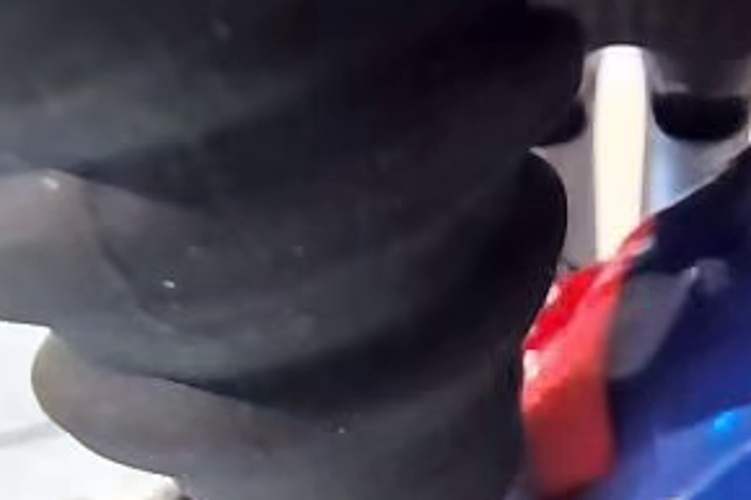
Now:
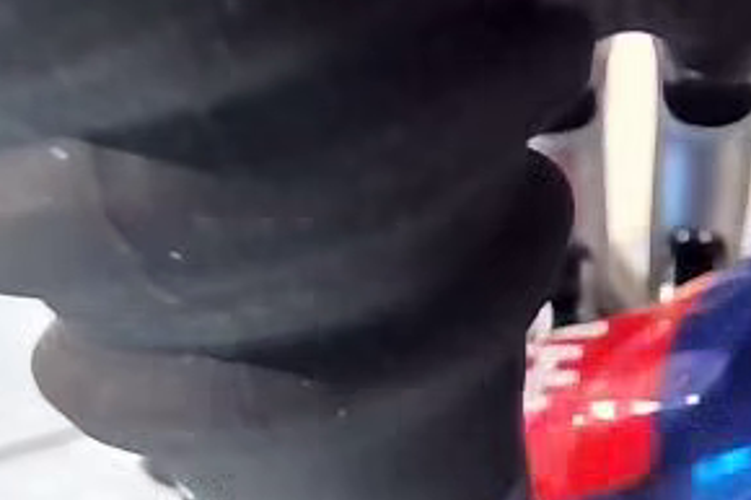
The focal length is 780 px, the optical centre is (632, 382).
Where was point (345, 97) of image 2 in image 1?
on the gripper
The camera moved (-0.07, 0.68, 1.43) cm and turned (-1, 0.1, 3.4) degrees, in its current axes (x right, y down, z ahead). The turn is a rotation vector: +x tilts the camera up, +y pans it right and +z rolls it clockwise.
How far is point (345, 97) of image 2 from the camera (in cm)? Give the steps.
In image 1: it moves with the camera, so can't triangulate
Depth by eye ~ 4.7 cm
